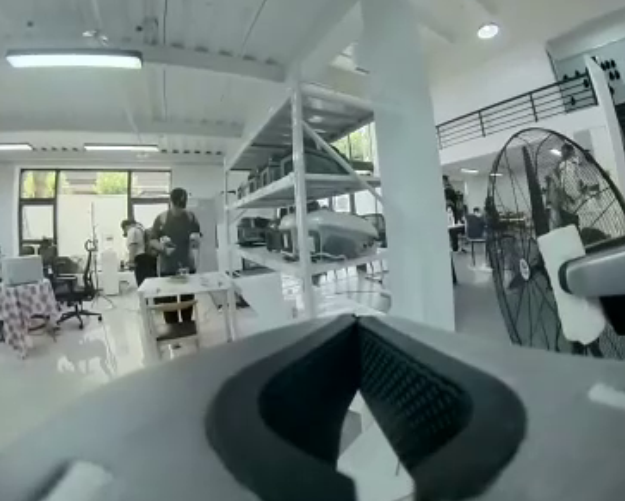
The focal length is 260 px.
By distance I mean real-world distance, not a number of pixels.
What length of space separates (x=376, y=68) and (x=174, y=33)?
1851mm

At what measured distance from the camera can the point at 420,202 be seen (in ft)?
3.58

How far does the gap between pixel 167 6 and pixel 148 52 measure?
558 mm

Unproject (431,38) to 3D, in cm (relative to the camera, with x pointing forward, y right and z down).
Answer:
(417.1, 260.7, -470.4)

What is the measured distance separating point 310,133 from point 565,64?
787.6 cm

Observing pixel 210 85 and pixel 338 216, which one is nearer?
pixel 338 216

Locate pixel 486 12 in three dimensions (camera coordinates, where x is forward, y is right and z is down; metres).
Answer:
(3.457, 3.888, -5.264)

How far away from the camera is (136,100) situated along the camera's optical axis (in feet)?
8.98

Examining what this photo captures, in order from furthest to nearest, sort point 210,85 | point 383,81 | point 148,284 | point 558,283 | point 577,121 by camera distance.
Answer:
point 577,121 → point 210,85 → point 148,284 → point 383,81 → point 558,283

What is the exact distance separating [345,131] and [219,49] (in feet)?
5.10

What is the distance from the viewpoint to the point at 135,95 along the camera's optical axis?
8.516 feet

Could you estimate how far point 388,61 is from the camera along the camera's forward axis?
3.385 feet

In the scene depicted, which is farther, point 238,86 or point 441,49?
point 441,49

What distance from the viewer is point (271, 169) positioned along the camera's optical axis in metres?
1.58

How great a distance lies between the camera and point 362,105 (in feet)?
4.08

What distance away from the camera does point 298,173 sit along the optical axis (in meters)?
1.08

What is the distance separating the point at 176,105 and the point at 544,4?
8.05 meters

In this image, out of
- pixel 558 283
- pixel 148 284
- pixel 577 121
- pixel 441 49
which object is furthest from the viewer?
pixel 441 49

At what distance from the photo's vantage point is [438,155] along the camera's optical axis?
113.1 centimetres

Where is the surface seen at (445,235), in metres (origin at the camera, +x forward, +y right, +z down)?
(1.181, 0.648, -0.056)

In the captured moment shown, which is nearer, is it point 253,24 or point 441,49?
point 253,24

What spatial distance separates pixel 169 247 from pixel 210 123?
7.616ft

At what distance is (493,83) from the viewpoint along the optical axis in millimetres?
4406
